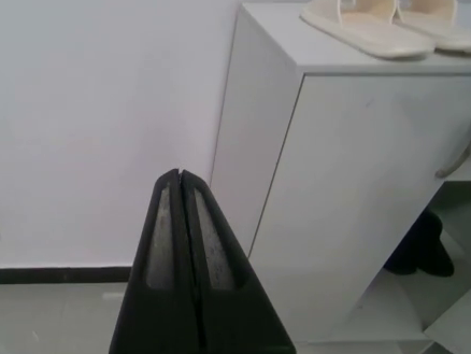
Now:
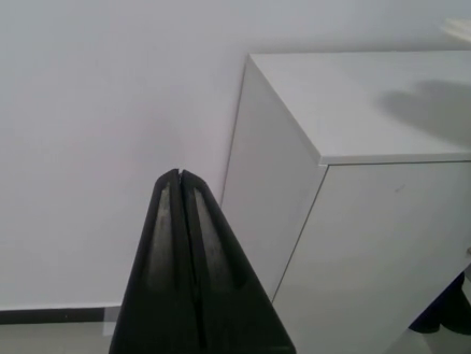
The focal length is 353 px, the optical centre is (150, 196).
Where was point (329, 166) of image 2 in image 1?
[305, 75]
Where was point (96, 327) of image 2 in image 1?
[96, 290]
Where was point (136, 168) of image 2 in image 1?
[134, 119]
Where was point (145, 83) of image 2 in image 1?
[145, 32]
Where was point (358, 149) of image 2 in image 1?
[331, 61]
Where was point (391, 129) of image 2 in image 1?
[363, 50]
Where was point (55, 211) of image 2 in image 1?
[58, 163]
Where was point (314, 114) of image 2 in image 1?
[295, 41]
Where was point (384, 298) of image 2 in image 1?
[362, 226]
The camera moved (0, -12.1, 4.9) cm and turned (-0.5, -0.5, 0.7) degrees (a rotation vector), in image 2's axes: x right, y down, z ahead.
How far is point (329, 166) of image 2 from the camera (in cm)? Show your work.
In image 1: (305, 75)
Lens distortion: small
Without the rotation = (305, 75) rotated by (0.5, 0.5, -0.7) degrees = (308, 69)
Shift in y = 69 - 166 = -97 px
Pixels from centre = 69 - 196 = -127 px
Depth = (focal length * move down - pixels from centre * move ahead) / shift = (353 * (-12.1) - (-127) * 4.9) / (-97) = (-4271.3 - (-622.3)) / (-97) = -3649 / (-97) = 37.6 cm
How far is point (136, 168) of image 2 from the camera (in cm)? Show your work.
In image 1: (134, 119)
Lens distortion: small
Without the rotation = (134, 119) rotated by (0.5, 0.5, -0.7) degrees = (136, 116)
Shift in y = 116 - 168 = -52 px
Pixels from centre = 116 - 196 = -80 px
Depth = (focal length * move down - pixels from centre * move ahead) / shift = (353 * (-12.1) - (-80) * 4.9) / (-52) = (-4271.3 - (-392)) / (-52) = -3879.3 / (-52) = 74.6 cm
